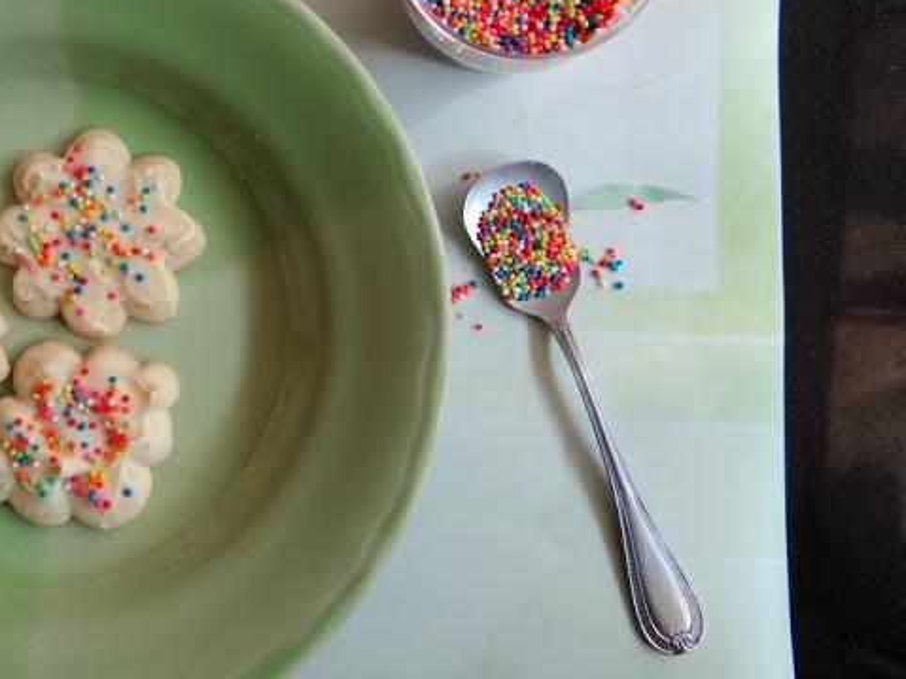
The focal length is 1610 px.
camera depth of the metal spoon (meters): 0.39
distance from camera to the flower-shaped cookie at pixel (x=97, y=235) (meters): 0.38
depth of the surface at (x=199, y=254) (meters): 0.39
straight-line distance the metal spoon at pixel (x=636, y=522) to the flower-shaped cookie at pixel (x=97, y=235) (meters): 0.15
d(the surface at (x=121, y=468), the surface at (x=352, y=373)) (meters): 0.06
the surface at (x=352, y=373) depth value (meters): 0.37
